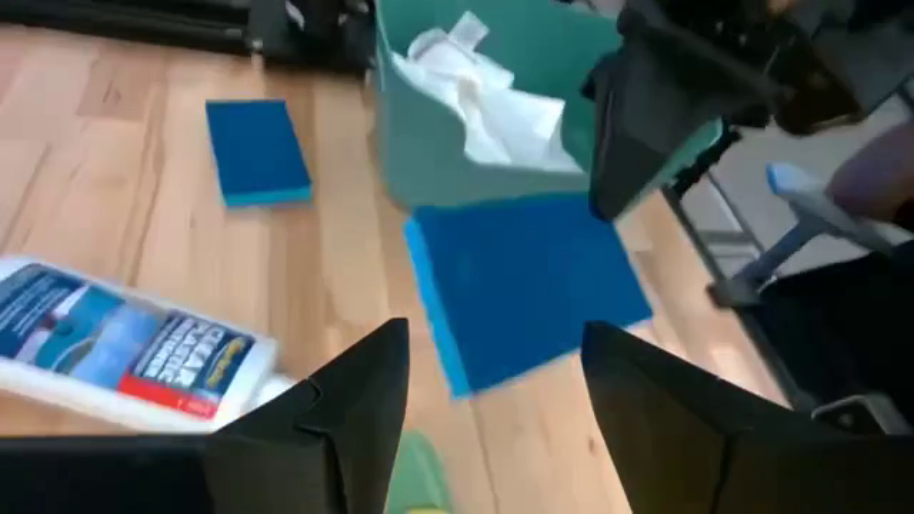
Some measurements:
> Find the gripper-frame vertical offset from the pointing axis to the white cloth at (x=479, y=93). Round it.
6 centimetres up.
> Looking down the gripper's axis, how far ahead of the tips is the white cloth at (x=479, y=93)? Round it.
Approx. 30 centimetres.
